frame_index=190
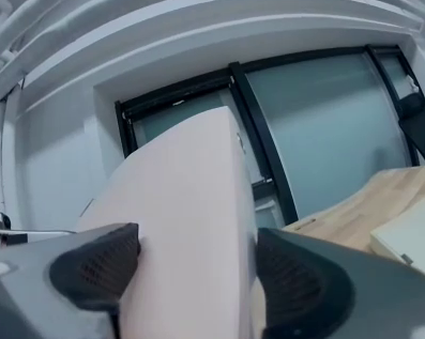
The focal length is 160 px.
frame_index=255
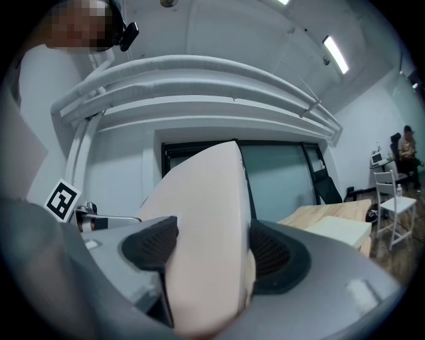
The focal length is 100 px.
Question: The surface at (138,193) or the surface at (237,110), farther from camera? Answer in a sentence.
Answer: Ranking the surface at (138,193) and the surface at (237,110) by depth, the farther comes out as the surface at (237,110).

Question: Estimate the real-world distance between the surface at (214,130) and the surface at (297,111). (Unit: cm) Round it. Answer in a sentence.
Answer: In the real scene, the surface at (214,130) and the surface at (297,111) are separated by 132 centimetres, point to point.

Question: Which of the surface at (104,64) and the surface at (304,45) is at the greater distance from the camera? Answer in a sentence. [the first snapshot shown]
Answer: Comparing the surface at (304,45) and the surface at (104,64), the more distant object is the surface at (304,45).

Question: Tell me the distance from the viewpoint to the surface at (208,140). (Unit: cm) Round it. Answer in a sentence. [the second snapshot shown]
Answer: The distance from the camera to the surface at (208,140) is 123 centimetres.

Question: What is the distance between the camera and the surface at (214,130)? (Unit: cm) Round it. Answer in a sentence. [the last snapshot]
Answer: Looking through the camera, the surface at (214,130) is about 106 centimetres away.

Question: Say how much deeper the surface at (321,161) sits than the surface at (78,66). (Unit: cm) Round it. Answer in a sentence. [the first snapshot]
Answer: Depth-wise, the surface at (321,161) exceeds the surface at (78,66) by 37 centimetres.

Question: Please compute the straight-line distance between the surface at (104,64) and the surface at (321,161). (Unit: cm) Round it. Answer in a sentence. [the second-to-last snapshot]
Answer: The 3D distance between the surface at (104,64) and the surface at (321,161) comes to 168 centimetres.

